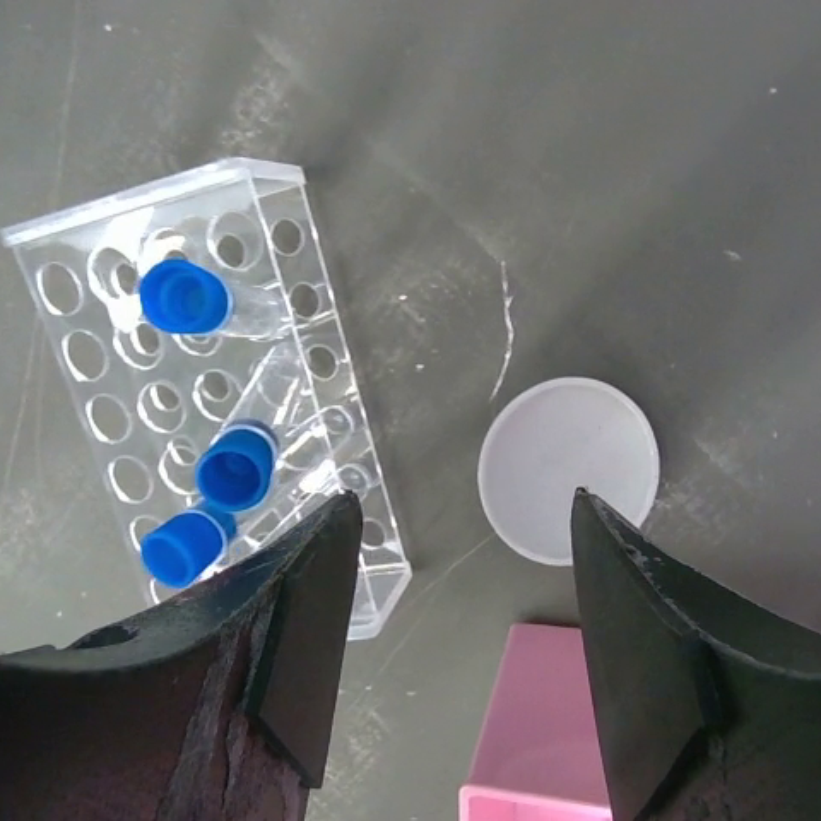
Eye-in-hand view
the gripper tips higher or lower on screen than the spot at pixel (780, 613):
higher
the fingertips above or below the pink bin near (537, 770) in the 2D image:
above
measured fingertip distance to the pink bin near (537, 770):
6 cm
